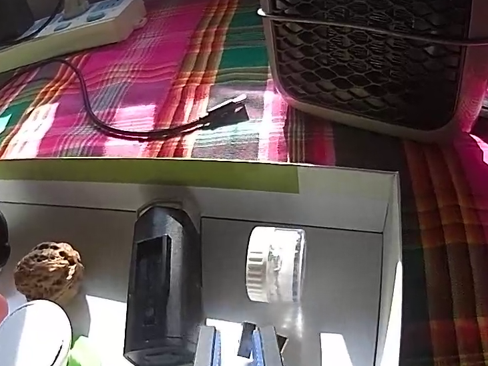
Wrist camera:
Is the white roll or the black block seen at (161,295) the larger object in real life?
black block
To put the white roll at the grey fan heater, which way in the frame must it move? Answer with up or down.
up
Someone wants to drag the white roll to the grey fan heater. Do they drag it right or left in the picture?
right
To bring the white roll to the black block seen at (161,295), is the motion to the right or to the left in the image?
left
